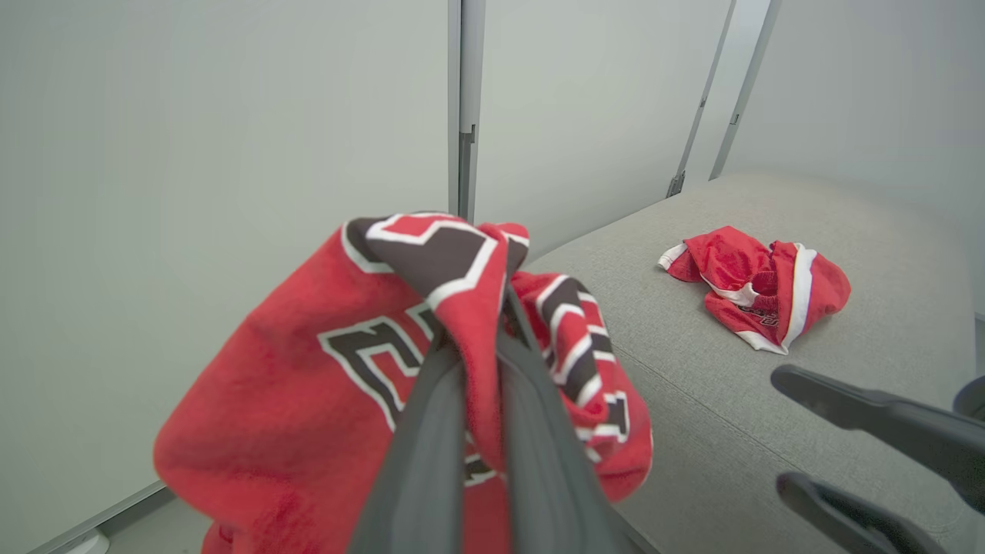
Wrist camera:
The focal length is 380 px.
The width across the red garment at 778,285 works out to 161 mm.
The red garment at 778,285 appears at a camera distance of 408 mm.
